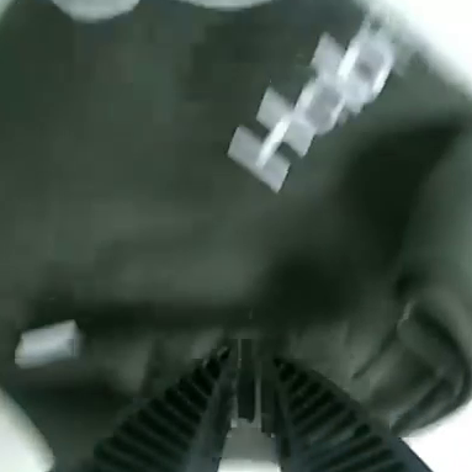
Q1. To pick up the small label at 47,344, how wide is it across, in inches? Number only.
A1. 0.5

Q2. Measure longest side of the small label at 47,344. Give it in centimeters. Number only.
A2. 2.2

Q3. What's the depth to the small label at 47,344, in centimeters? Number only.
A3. 18.4

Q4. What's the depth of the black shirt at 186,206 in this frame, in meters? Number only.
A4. 0.177

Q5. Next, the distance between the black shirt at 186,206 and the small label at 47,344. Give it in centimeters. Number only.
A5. 6.5

